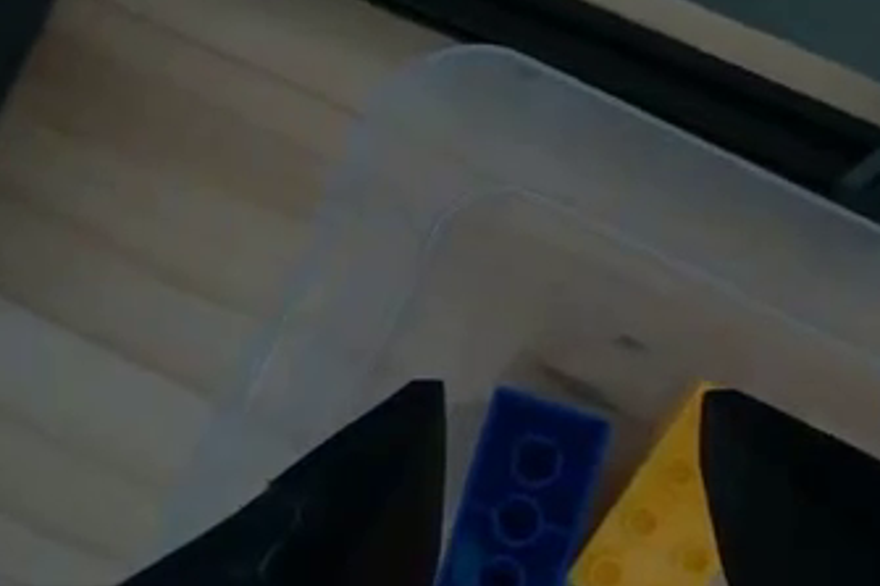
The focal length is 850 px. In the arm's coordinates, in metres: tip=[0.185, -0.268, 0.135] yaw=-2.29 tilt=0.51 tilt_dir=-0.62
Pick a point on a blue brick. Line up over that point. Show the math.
Blue brick: pixel (537, 458)
Spot straight below the gripper: (566, 407)
Offset right in the image ≈ -0.007 m
Offset up in the image ≈ -0.013 m
Image right, in the arm's axes = (cos(yaw), sin(yaw)) = (cos(-2.29), sin(-2.29)) = (-0.659, -0.752)
Image up, in the arm's axes = (-sin(yaw), cos(yaw)) = (0.752, -0.659)
Move = offset right × image right + offset up × image up = -0.007 × (-0.659, -0.752) + (-0.013) × (0.752, -0.659) = (-0.005, 0.014) m
New position = tip + move = (0.185, -0.268) + (-0.005, 0.014) = (0.180, -0.254) m
Distance to move = √((-0.005)² + 0.014²) = 0.015 m
Already lined up (within 0.02 m)? 0.015 < 0.02, so yes
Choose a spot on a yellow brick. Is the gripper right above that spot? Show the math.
Yellow brick: pixel (647, 566)
Spot straight below the gripper: (566, 407)
Offset right in the image ≈ 0.021 m
Offset up in the image ≈ -0.041 m
Image right, in the arm's axes = (cos(yaw), sin(yaw)) = (cos(-2.29), sin(-2.29)) = (-0.659, -0.752)
Image up, in the arm's axes = (-sin(yaw), cos(yaw)) = (0.752, -0.659)
Move = offset right × image right + offset up × image up = 0.021 × (-0.659, -0.752) + (-0.041) × (0.752, -0.659) = (-0.045, 0.011) m
New position = tip + move = (0.185, -0.268) + (-0.045, 0.011) = (0.140, -0.257) m
Distance to move = √((-0.045)² + 0.011²) = 0.046 m
Lined up (within 0.02 m)? 0.046 ≥ 0.02, so no
